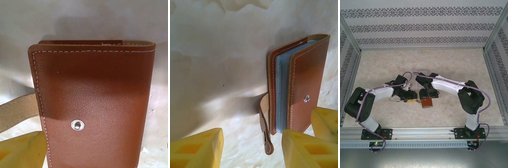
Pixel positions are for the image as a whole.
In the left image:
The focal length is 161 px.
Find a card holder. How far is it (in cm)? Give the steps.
Position in the image: (94, 104)
Opposite edges: (38, 107), (147, 107)
Size in the image = 147 - 38 = 109 px
Actual size ≈ 7.2 cm
Distance from the camera = focal length × actual size / size in the image = 161 × 7.2 / 109 = 10.6 cm
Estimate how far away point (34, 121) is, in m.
0.141
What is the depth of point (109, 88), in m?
0.097
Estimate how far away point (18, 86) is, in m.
0.127
